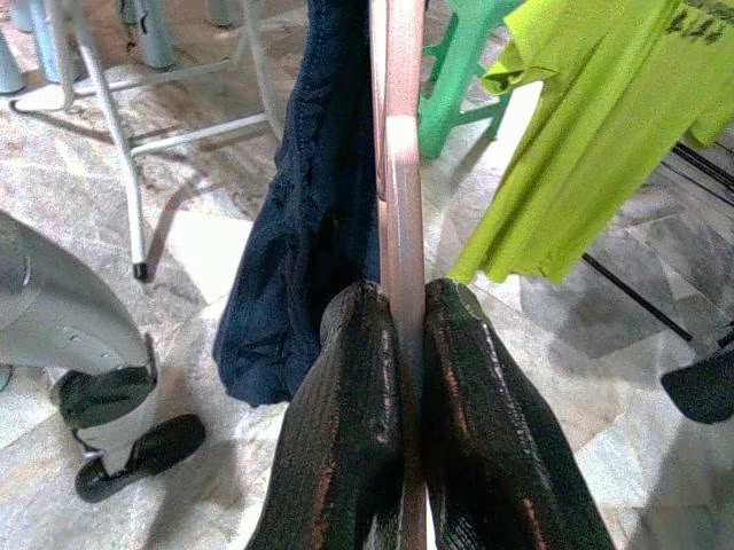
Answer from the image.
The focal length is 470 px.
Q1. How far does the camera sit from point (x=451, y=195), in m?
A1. Approximately 1.241 metres.

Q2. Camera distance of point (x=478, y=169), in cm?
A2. Approximately 133.7 centimetres.

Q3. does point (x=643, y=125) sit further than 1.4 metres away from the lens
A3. No.

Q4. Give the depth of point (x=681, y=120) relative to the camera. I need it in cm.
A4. Approximately 67.6 centimetres.

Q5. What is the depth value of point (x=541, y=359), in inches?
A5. Approximately 38.7 inches.

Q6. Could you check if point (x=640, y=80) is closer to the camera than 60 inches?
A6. Yes.

